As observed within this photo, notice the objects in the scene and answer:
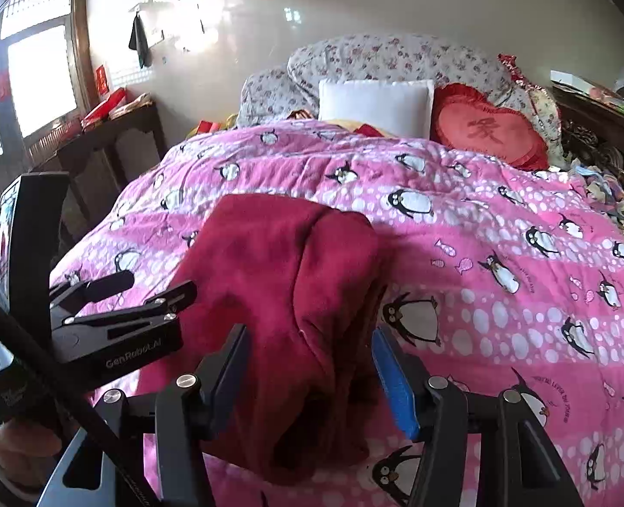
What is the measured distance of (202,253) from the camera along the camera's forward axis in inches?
8.97

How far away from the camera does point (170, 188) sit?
16.64 inches

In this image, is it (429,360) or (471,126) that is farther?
(471,126)

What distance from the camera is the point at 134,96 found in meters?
1.442

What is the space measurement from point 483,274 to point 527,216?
0.175m

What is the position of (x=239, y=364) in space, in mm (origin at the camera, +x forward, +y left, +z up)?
(94, 28, -43)

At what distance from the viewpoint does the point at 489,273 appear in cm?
22.1

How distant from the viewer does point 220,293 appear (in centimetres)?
19.5

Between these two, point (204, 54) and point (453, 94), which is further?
point (204, 54)

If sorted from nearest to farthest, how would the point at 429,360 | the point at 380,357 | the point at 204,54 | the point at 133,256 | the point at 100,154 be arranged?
the point at 380,357, the point at 429,360, the point at 133,256, the point at 204,54, the point at 100,154

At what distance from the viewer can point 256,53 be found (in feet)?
3.575

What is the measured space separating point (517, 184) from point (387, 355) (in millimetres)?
470

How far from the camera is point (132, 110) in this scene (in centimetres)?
130.4

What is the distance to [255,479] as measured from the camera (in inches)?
5.13

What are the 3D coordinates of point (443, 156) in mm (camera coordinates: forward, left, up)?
(454, -259, 193)

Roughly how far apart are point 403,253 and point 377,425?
16.5 centimetres

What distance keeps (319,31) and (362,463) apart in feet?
4.702

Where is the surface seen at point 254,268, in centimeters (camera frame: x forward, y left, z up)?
(20.4, 4.4, -1.2)

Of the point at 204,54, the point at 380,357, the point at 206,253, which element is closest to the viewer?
the point at 380,357

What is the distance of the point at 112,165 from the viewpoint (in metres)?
1.866

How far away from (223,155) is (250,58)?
1.115m

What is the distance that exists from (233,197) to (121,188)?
8.285 feet
